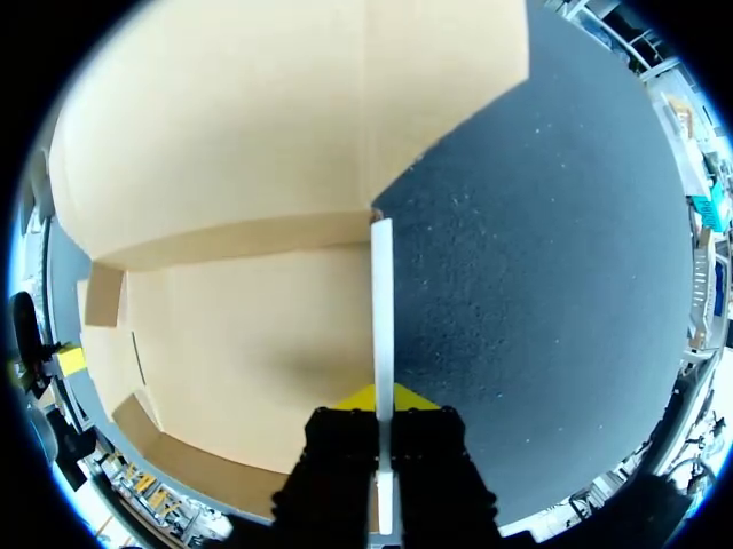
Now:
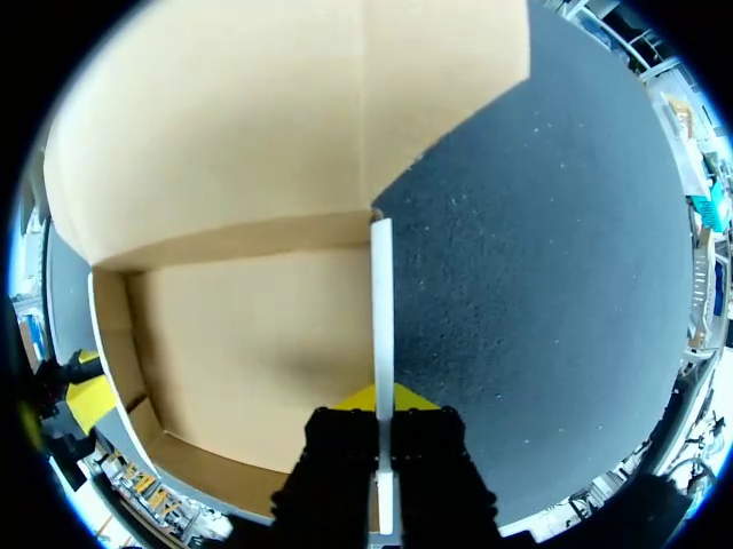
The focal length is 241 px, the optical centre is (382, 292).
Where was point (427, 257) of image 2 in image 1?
[429, 258]
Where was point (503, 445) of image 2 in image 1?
[504, 445]
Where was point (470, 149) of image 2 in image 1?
[471, 149]
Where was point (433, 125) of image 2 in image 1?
[435, 125]
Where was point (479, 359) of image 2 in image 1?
[480, 359]
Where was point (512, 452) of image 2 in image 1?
[513, 451]
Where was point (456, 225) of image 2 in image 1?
[457, 226]
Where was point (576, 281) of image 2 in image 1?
[576, 282]
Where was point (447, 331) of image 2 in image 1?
[448, 331]
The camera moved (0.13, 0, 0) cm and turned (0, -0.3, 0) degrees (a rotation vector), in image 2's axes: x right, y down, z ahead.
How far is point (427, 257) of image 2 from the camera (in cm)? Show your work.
Same point in image 1: (429, 258)
Lens distortion: small
Corrected for the turn = (429, 258) rotated by (0, 0.3, 0) degrees = (430, 258)
Disparity in x = 430 - 427 = 3 px, too small to triangulate
Depth by eye ≈ 10.5 cm
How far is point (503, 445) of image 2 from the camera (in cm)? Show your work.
Same point in image 1: (504, 445)
Lens distortion: too large to triangulate
Depth by eye ≈ 11.7 cm
